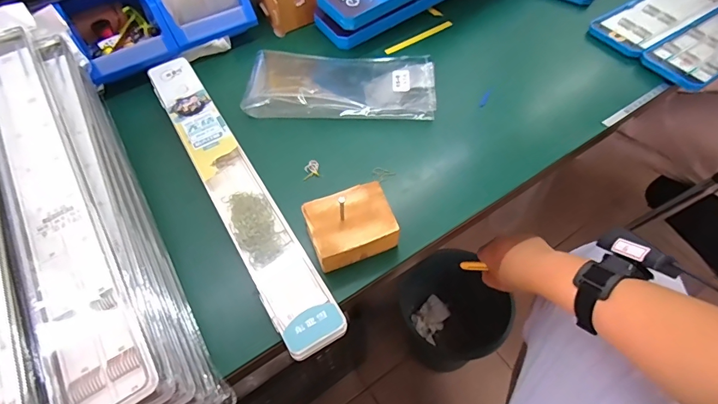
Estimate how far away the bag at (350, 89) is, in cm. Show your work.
Edge pixels: (247, 84), (435, 85)
Actual size ≈ 25.7 cm
Size in pixels = √((435 - 247)² + (85 - 84)²) = 188 px
Focal length ≈ 420 px
Distance = focal length × actual size / size in pixels = 420 × 25.7 / 188 = 57.4 cm
